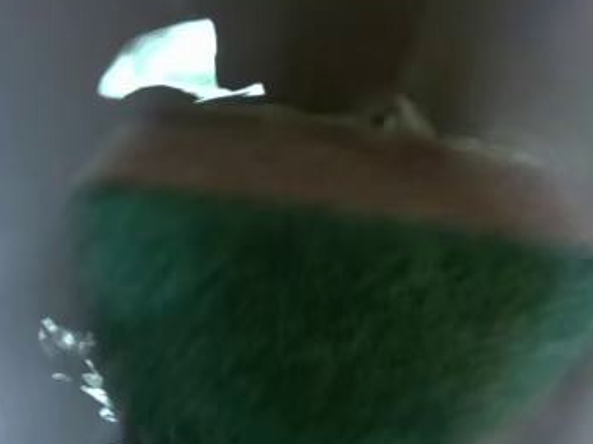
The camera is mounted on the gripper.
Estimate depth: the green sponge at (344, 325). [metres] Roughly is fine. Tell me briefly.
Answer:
The z-distance from the camera to the green sponge at (344, 325) is 0.06 m.
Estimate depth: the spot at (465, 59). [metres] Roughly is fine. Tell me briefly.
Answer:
The z-distance from the camera to the spot at (465, 59) is 0.07 m.
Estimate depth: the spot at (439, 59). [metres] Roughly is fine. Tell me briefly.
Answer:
The z-distance from the camera to the spot at (439, 59) is 0.07 m.
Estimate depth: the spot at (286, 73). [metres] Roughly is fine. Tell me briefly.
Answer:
The z-distance from the camera to the spot at (286, 73) is 0.07 m.
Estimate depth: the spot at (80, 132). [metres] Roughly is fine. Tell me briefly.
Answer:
The z-distance from the camera to the spot at (80, 132) is 0.07 m.
